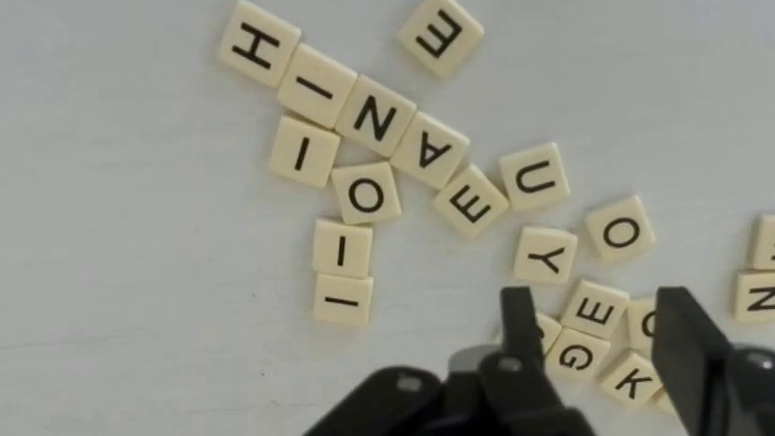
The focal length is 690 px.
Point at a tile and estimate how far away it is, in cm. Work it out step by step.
Position in the image: (440, 35)
Opposite edges: (415, 11), (466, 57)
Span in the image = √((466 − 415)² + (57 − 11)²) = 69 px
Actual span ≈ 1.9 cm
Depth = focal length × actual span ÷ span in the image = 690 × 1.9 ÷ 69 = 19.0 cm
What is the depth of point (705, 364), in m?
0.135
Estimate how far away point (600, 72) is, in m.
0.199
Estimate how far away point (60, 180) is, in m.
0.214
